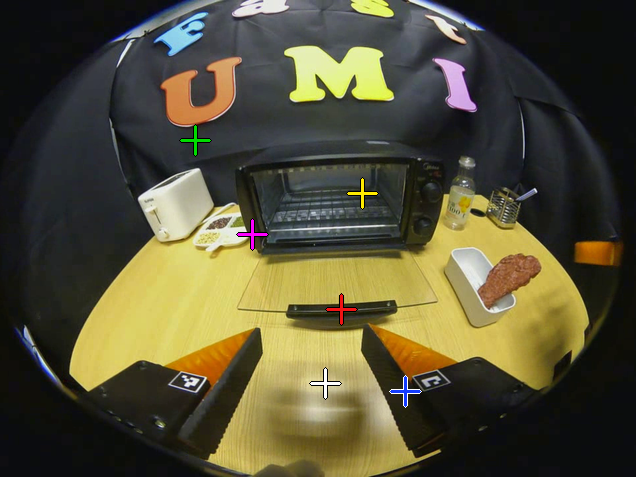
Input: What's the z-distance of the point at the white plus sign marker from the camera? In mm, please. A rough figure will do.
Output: 183 millimeters
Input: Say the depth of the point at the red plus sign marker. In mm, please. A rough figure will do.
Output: 237 millimeters
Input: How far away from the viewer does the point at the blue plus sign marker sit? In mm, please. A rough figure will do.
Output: 62 millimeters
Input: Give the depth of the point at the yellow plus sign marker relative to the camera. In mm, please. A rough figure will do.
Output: 506 millimeters
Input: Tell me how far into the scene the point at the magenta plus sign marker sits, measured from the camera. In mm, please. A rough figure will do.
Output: 363 millimeters
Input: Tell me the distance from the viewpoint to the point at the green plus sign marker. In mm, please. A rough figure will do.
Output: 536 millimeters
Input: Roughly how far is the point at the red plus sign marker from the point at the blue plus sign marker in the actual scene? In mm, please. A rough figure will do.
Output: 177 millimeters
